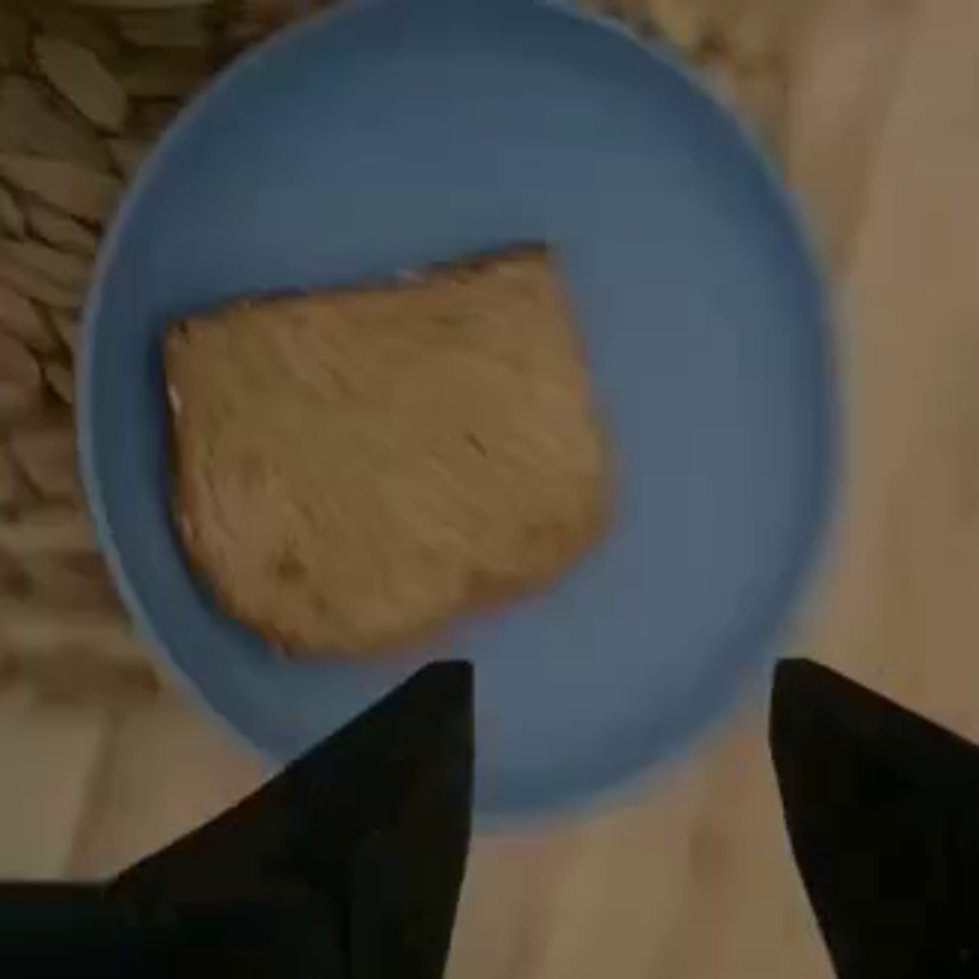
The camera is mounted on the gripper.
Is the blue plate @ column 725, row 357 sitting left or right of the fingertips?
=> Hmm, right.
